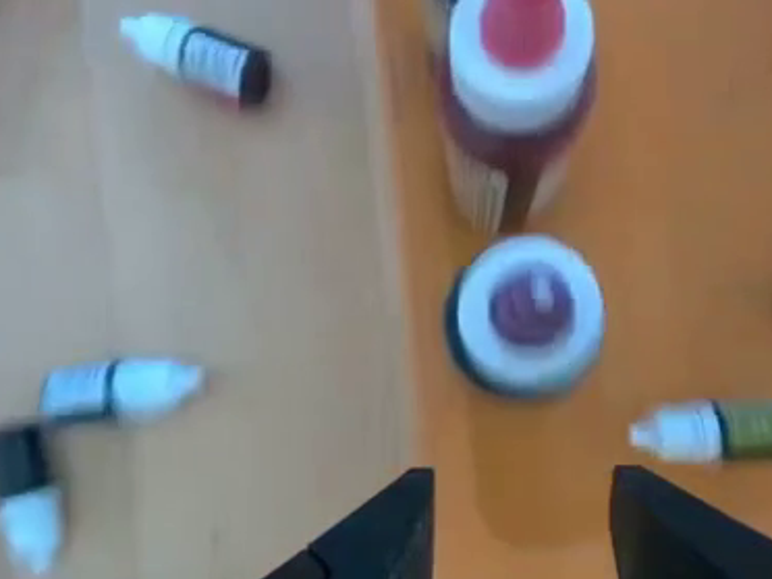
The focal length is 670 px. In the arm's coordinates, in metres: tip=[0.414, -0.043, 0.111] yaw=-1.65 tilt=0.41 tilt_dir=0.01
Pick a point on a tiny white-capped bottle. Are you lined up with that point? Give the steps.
Tiny white-capped bottle: at (127, 387)
Going straight down, the gripper lands at: (489, 461)
Gap right in the picture ≈ -0.114 m
Gap up in the picture ≈ 0.024 m
Picture right, in the arm's axes = (cos(yaw), sin(yaw)) = (cos(-1.65), sin(-1.65)) = (-0.079, -0.997)
Picture up, in the arm's axes = (-sin(yaw), cos(yaw)) = (0.997, -0.079)
Move = gap right × picture right + gap up × picture up = -0.114 × (-0.079, -0.997) + 0.024 × (0.997, -0.079) = (0.033, 0.112) m
Target = tip + move = (0.414, -0.043) + (0.033, 0.112) = (0.447, 0.069) m
Distance to move = √(0.033² + 0.112²) = 0.117 m
Lined up (within 0.02 m)? 0.117 ≥ 0.02, so no
